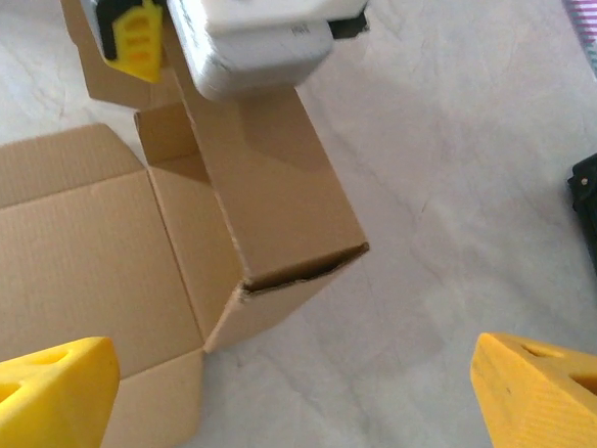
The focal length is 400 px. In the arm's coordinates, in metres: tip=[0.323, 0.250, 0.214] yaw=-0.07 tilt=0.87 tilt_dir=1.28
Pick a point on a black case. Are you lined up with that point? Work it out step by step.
Black case: pixel (594, 183)
Spot straight below the gripper: (221, 365)
Error right in the image ≈ 0.313 m
Error up in the image ≈ 0.145 m
Image right, in the arm's axes = (cos(yaw), sin(yaw)) = (cos(-0.07), sin(-0.07)) = (0.998, -0.070)
Image up, in the arm's axes = (-sin(yaw), cos(yaw)) = (0.070, 0.998)
Move = error right × image right + error up × image up = 0.313 × (0.998, -0.070) + 0.145 × (0.070, 0.998) = (0.323, 0.123) m
Target = tip + move = (0.323, 0.250) + (0.323, 0.123) = (0.646, 0.373) m
Distance to move = √(0.323² + 0.123²) = 0.346 m
Lined up (within 0.02 m)? 0.346 ≥ 0.02, so no
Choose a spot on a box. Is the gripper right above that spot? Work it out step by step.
Box: pixel (176, 257)
Spot straight below the gripper: (221, 365)
Error right in the image ≈ -0.036 m
Error up in the image ≈ 0.075 m
Image right, in the arm's axes = (cos(yaw), sin(yaw)) = (cos(-0.07), sin(-0.07)) = (0.998, -0.070)
Image up, in the arm's axes = (-sin(yaw), cos(yaw)) = (0.070, 0.998)
Move = error right × image right + error up × image up = -0.036 × (0.998, -0.070) + 0.075 × (0.070, 0.998) = (-0.031, 0.077) m
Target = tip + move = (0.323, 0.250) + (-0.031, 0.077) = (0.292, 0.327) m
Distance to move = √((-0.031)² + 0.077²) = 0.083 m
Lined up (within 0.02 m)? 0.083 ≥ 0.02, so no
